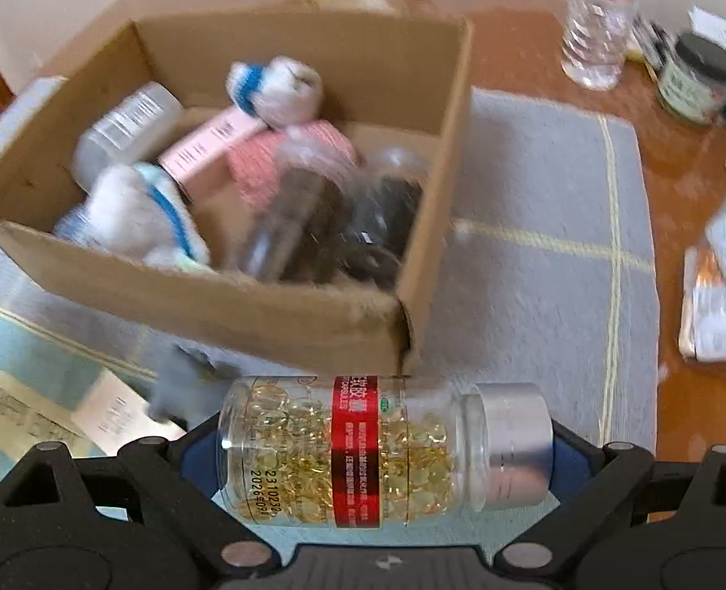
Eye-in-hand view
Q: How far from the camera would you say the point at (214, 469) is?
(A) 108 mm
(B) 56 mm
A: (A) 108 mm
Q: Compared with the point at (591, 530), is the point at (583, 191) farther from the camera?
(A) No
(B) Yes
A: (B) Yes
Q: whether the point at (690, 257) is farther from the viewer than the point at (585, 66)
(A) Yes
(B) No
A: (B) No
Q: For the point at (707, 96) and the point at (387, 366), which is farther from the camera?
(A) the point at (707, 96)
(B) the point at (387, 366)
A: (A) the point at (707, 96)
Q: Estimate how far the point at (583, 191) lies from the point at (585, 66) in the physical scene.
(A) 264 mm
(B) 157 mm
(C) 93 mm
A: (B) 157 mm
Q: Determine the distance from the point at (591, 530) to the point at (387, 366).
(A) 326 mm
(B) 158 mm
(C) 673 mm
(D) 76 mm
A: (B) 158 mm
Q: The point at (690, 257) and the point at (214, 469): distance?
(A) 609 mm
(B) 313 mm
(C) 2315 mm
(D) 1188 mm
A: (B) 313 mm
